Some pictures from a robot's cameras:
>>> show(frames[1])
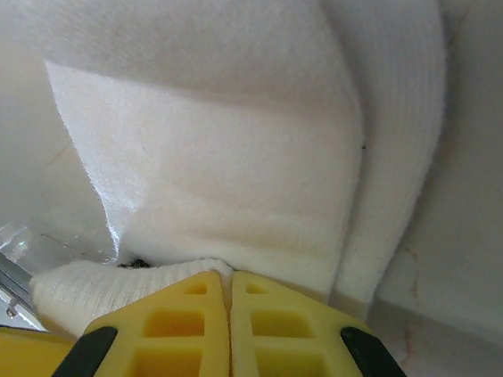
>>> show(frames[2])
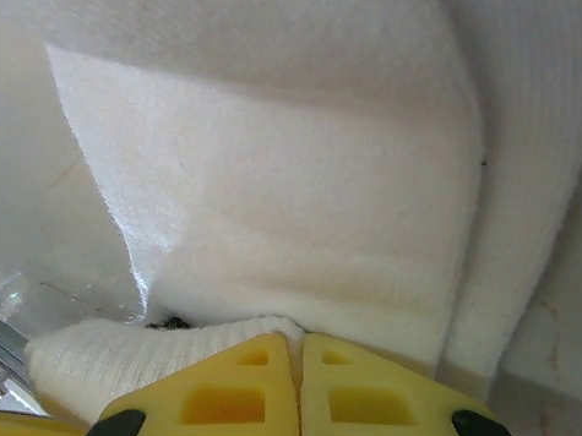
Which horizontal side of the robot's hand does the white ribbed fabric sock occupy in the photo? left
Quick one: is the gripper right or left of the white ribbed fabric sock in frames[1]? right
